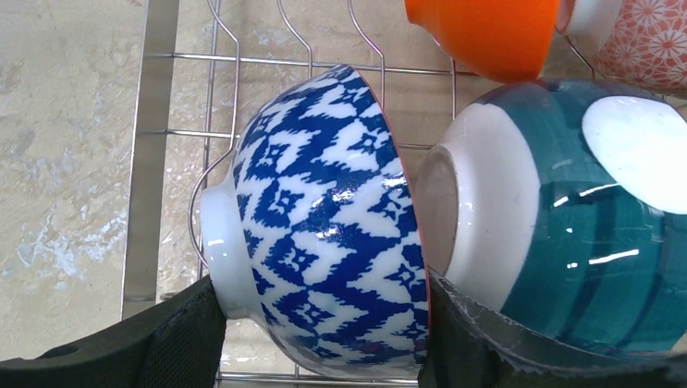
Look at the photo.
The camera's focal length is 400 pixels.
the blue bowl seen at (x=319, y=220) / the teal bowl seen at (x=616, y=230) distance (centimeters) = 8
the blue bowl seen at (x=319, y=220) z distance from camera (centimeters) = 9
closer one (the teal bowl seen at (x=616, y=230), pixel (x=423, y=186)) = teal bowl seen at (x=616, y=230)
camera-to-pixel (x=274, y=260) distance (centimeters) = 9
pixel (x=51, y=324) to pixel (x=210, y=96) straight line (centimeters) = 17
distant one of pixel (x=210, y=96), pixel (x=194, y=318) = pixel (x=210, y=96)
